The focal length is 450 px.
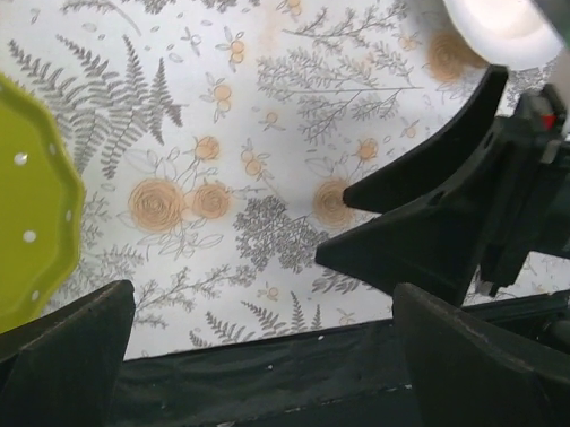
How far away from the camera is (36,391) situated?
8.4 cm

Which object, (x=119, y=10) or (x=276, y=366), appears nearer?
(x=119, y=10)

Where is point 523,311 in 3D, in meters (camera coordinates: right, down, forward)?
(0.250, 0.103, 0.468)

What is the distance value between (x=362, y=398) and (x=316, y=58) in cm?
30.0

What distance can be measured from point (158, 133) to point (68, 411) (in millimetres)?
251

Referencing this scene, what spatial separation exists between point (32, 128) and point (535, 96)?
288 mm

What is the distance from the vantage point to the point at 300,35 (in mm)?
361

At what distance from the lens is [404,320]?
0.14 meters

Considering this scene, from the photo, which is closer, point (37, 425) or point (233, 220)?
point (37, 425)

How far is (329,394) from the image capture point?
0.39 metres

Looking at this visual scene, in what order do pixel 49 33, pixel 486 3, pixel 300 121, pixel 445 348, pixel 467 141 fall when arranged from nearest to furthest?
1. pixel 445 348
2. pixel 467 141
3. pixel 49 33
4. pixel 300 121
5. pixel 486 3

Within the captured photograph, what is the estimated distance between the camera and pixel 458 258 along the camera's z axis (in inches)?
8.39

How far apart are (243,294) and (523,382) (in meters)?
0.29

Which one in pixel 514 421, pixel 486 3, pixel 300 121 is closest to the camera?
pixel 514 421

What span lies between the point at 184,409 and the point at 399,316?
25.6 centimetres

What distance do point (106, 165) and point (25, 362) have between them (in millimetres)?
250

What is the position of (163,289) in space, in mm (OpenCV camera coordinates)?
(-92, 58, 328)

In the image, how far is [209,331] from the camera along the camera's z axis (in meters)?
0.34

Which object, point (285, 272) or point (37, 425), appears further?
point (285, 272)

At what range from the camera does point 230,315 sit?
349 mm

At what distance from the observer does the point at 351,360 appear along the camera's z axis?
0.39m

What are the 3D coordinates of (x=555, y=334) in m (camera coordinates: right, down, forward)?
(0.278, 0.125, 0.456)

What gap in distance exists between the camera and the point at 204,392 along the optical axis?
344 mm
